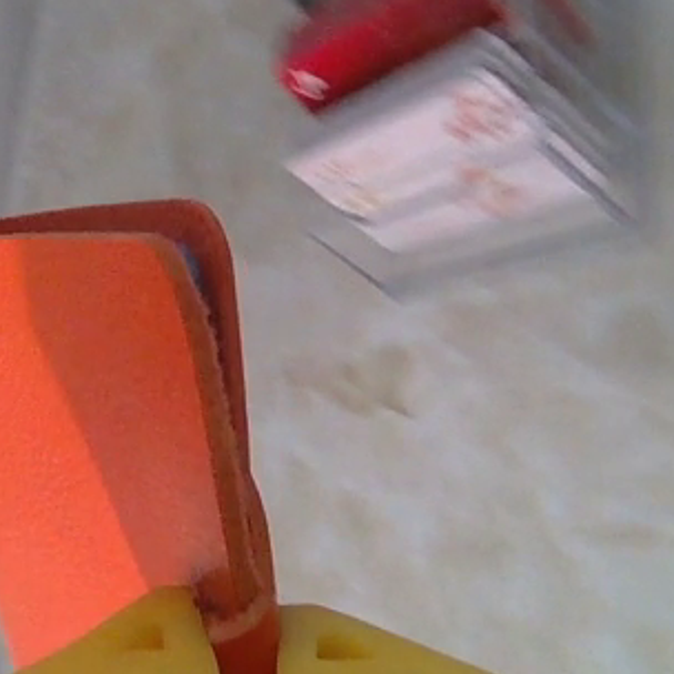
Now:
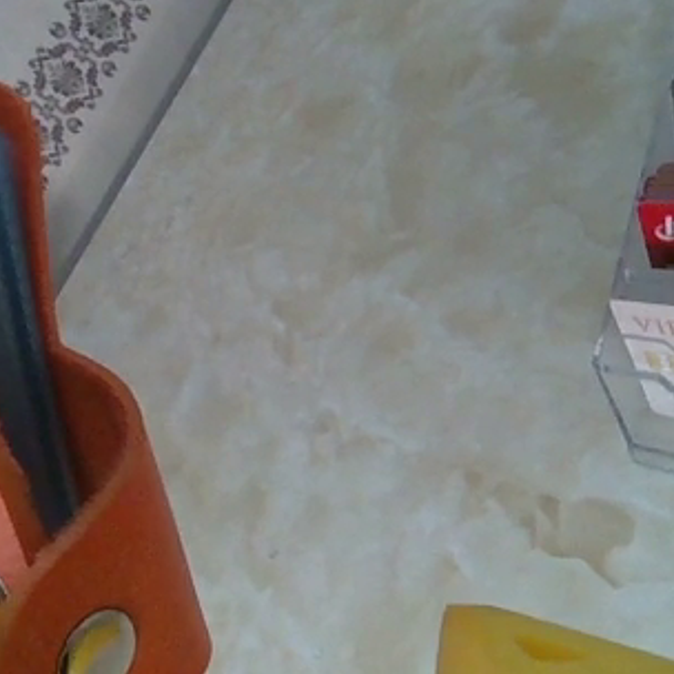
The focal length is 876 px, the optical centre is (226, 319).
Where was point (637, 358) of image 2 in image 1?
[343, 208]
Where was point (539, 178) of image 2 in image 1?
[271, 94]
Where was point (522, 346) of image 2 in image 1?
[297, 246]
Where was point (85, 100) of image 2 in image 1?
out of view
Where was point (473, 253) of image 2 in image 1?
[243, 184]
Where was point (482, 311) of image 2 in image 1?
[263, 231]
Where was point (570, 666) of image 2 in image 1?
on the gripper
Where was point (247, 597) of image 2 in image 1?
hidden
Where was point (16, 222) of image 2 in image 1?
moved
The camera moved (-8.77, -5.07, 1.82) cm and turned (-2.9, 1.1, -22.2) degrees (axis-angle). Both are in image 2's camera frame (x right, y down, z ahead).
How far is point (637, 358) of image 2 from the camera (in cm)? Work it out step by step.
In image 1: (343, 208)
Lens distortion: small
With the camera's turn undone = (343, 208) rotated by (2.9, -1.1, 22.2) degrees = (369, 214)
Parallax in x = 369 - 637 = -268 px
Pixels from centre = 369 - 226 = 143 px
Depth = (focal length * move right - pixels from centre * move ahead) / parallax = (876 * (-8.77) - 143 * 1.82) / (-268) = (-7682.52 - 260.26) / (-268) = -7942.78 / (-268) = 29.6 cm
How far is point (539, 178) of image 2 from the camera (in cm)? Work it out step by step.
In image 1: (271, 94)
Lens distortion: small
With the camera's turn undone = (271, 94) rotated by (2.9, -1.1, 22.2) degrees = (346, 79)
Parallax in x = 346 - 539 = -193 px
Pixels from centre = 346 - 226 = 120 px
Depth = (focal length * move right - pixels from centre * move ahead) / parallax = (876 * (-8.77) - 120 * 1.82) / (-193) = (-7682.52 - 218.4) / (-193) = -7900.92 / (-193) = 40.9 cm
